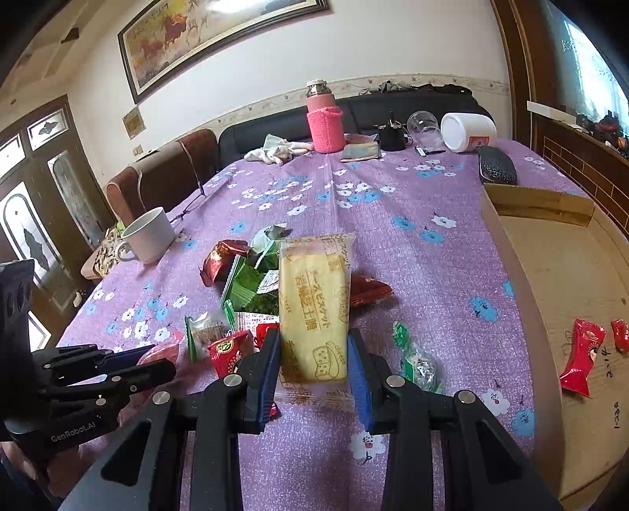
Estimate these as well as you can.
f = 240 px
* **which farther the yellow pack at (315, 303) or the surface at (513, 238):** surface at (513, 238)
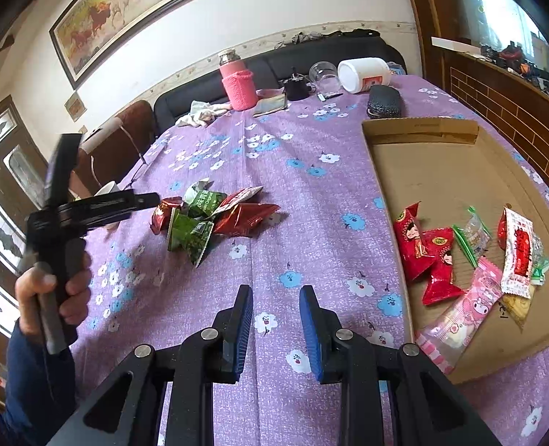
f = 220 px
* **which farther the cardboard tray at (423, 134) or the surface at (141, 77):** surface at (141, 77)
